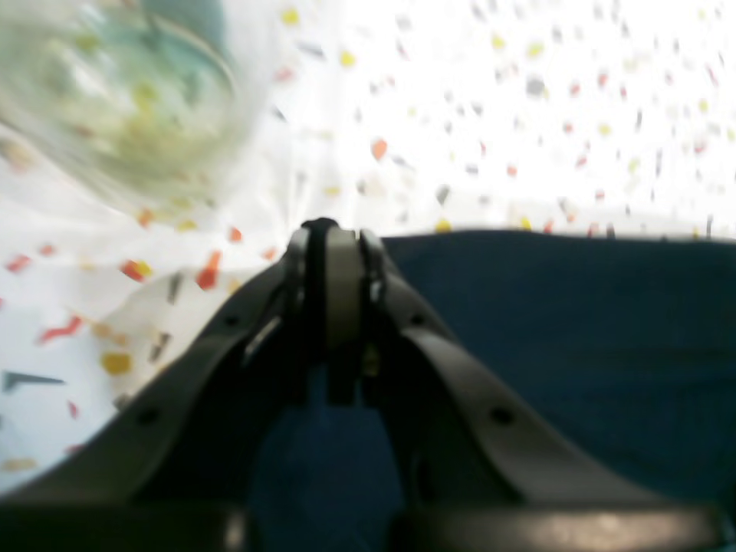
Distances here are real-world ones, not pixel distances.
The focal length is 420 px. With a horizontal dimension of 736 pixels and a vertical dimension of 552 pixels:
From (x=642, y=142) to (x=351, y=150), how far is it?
0.649 feet

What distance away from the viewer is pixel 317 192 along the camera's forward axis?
0.722ft

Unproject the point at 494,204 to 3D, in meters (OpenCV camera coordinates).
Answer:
(0.074, -0.042, 0.254)

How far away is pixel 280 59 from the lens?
21.5 cm

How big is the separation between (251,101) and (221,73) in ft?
0.065

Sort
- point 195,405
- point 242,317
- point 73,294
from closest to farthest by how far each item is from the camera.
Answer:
1. point 195,405
2. point 242,317
3. point 73,294

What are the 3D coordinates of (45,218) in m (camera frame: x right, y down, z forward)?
(-0.150, -0.027, 0.180)

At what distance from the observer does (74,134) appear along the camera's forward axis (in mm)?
183

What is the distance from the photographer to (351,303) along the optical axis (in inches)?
3.93

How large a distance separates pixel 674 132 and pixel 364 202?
224 mm

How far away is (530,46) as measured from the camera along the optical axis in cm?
26.3

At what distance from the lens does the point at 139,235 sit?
192 mm

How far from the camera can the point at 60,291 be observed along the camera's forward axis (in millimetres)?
181

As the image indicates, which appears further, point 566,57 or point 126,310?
point 566,57

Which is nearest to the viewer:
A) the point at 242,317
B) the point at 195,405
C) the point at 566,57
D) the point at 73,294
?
the point at 195,405

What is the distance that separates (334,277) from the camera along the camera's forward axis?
10.0 cm

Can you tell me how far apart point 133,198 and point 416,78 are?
0.165 meters

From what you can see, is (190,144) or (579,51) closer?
(190,144)

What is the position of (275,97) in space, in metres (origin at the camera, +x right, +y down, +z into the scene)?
(-0.048, -0.093, 0.214)

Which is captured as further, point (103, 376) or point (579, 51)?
point (579, 51)

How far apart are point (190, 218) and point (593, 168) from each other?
0.803 ft

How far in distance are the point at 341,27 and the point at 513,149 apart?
4.76 inches

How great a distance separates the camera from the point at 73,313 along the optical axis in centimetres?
18.2
